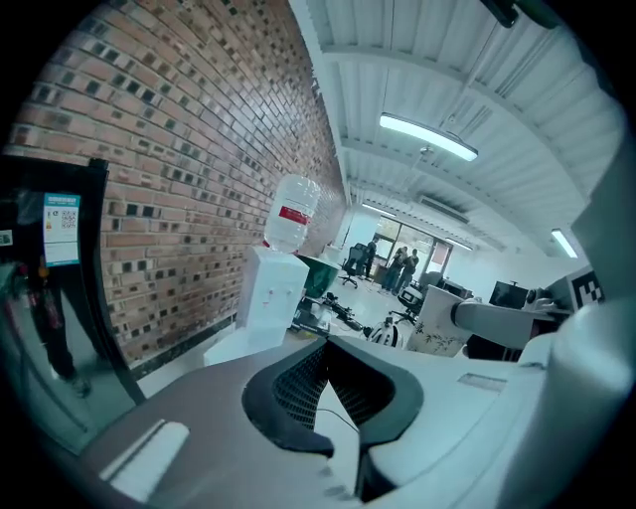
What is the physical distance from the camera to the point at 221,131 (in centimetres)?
54.0

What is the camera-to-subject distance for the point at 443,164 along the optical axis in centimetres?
186.4

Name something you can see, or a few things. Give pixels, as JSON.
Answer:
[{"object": "cup", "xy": [437, 323]}]

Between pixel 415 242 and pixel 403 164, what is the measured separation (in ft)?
11.376

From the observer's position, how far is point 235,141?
0.644m

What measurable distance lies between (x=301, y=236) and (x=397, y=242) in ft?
16.226

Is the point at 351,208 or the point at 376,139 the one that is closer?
the point at 376,139

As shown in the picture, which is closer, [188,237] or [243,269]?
[188,237]

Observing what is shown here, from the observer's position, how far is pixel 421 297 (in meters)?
2.333

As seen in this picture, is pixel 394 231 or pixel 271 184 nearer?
pixel 271 184

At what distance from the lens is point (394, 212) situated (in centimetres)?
468.3

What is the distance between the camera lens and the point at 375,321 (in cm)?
229.7

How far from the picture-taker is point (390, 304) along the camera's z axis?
10.852 ft

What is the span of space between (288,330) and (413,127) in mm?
2477

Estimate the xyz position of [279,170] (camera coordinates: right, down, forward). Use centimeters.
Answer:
(-34.3, -71.7, 113.9)

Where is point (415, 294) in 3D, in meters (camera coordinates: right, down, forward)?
(1.653, 0.679, 2.311)

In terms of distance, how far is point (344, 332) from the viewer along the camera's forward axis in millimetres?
1707

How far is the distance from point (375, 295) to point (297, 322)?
9.611 feet
